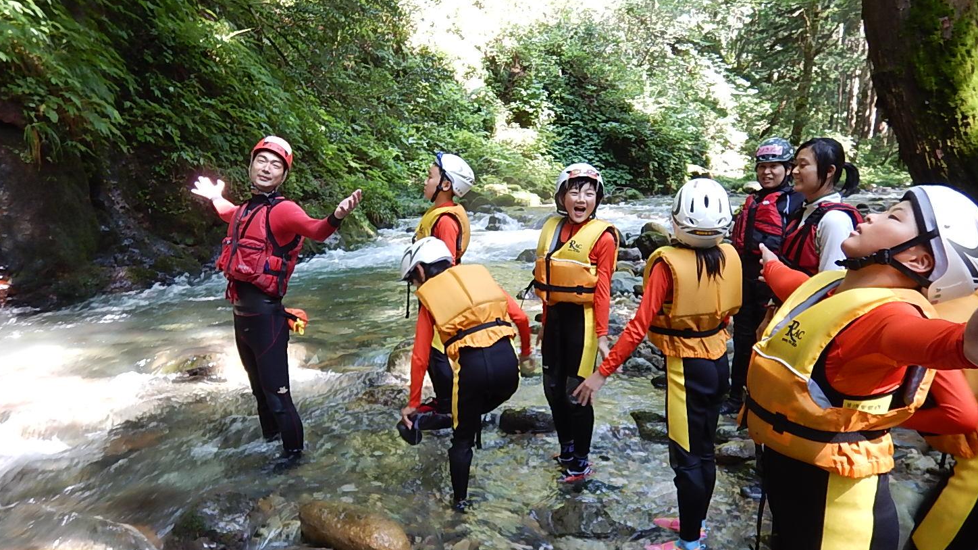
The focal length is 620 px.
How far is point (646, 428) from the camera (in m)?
5.371
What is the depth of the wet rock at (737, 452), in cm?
469.5
